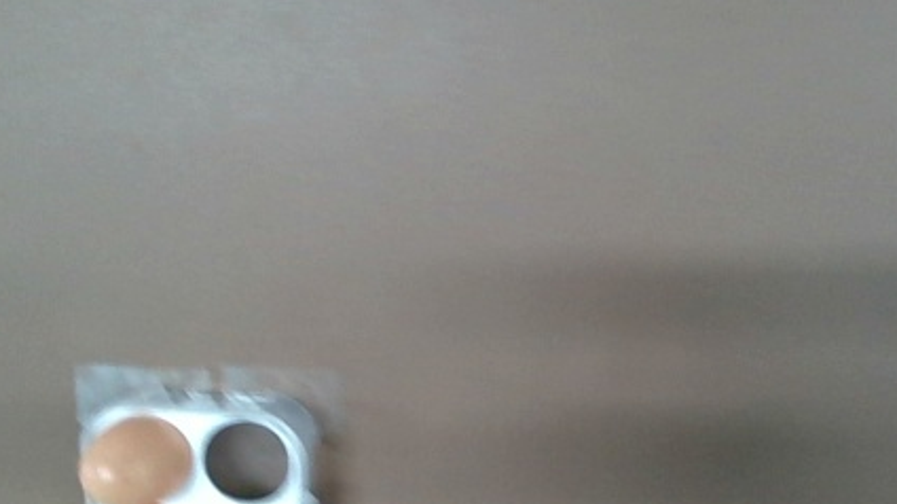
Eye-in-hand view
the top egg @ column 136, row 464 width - 4.5 centimetres
